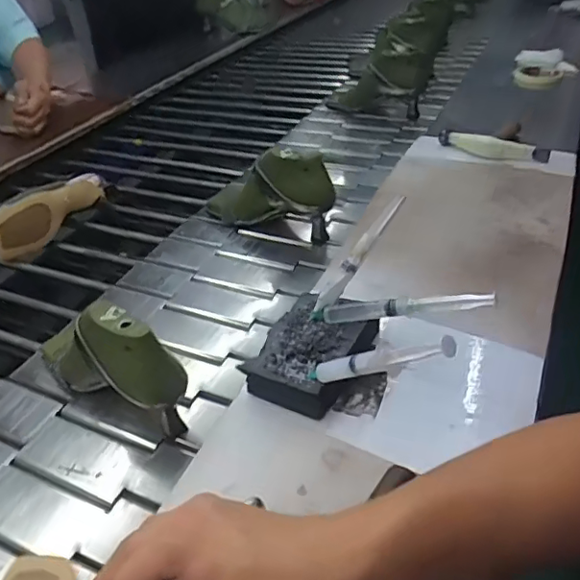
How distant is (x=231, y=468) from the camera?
1.452ft

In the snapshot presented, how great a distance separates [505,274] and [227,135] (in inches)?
29.51

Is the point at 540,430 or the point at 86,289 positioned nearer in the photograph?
the point at 540,430

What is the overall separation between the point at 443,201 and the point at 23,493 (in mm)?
624

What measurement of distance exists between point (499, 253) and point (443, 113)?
1.867 ft

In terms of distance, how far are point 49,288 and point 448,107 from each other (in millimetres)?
843

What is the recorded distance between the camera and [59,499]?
507mm

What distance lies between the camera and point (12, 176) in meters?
1.09

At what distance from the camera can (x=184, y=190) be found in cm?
102.0

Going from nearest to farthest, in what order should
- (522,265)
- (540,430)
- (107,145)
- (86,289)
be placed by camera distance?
1. (540,430)
2. (522,265)
3. (86,289)
4. (107,145)

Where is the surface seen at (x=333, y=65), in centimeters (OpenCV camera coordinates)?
(11.0, -56.7, 141.7)

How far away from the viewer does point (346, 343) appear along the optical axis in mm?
513

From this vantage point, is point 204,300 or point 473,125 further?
point 473,125

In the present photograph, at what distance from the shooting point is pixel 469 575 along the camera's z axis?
0.35m

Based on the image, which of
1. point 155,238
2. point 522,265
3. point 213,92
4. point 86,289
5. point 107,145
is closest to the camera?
point 522,265

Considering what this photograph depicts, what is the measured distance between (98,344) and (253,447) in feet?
0.57

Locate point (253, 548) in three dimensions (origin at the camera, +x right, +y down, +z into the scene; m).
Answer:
(-0.019, 0.135, 0.291)

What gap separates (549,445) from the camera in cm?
36.0

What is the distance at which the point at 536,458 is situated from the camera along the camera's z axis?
1.159 ft

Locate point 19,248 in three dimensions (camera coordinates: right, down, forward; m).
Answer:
(-0.401, -0.062, 0.832)

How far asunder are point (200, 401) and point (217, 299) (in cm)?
16.8

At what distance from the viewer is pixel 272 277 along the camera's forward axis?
76.5cm

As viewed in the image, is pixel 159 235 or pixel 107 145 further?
pixel 107 145
